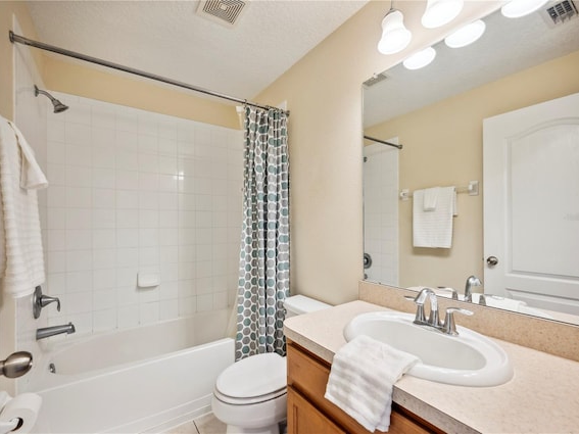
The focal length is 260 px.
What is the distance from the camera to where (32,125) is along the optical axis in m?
1.49

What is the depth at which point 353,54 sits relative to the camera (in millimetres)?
1508

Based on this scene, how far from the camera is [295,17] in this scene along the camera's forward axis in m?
1.51

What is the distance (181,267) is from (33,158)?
1.47 m

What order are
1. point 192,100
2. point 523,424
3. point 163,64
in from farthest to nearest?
point 192,100, point 163,64, point 523,424

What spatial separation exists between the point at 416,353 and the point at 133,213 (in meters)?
2.20

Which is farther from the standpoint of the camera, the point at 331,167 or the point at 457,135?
the point at 331,167

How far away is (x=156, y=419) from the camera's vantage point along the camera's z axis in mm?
1535

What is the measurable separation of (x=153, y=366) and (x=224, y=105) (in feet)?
7.79

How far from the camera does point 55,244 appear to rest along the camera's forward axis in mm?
1810

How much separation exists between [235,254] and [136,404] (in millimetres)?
1428

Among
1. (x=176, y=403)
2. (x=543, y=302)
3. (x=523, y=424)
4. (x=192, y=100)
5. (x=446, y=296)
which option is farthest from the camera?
(x=192, y=100)

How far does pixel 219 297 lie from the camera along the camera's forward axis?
254 centimetres

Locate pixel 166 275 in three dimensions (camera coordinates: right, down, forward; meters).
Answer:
(-1.11, 0.52, 2.26)

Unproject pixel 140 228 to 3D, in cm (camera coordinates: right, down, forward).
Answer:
(-129, 10, 215)

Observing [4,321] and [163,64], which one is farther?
[163,64]

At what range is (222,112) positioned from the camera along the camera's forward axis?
266cm

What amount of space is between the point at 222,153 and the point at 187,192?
54 centimetres

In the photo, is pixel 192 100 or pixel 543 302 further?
pixel 192 100

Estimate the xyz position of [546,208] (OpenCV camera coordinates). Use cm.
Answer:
(85, -3, 90)

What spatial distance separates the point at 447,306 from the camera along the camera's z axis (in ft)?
3.58

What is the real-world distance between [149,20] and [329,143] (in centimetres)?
131

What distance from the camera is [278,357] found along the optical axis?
62.0 inches
